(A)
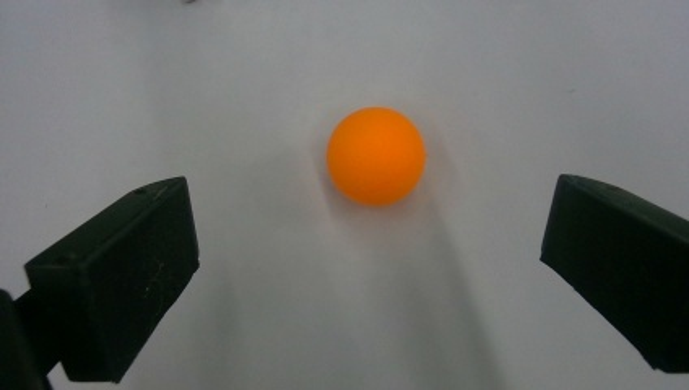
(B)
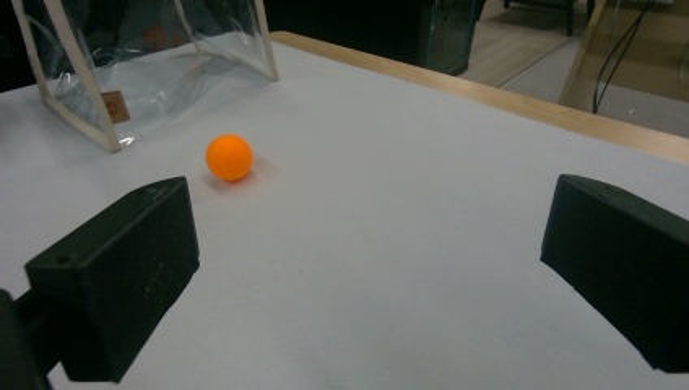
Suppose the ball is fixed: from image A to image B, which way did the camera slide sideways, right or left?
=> Right
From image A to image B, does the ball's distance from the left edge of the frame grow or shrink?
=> Shrink
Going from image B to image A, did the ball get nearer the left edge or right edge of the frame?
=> Right edge
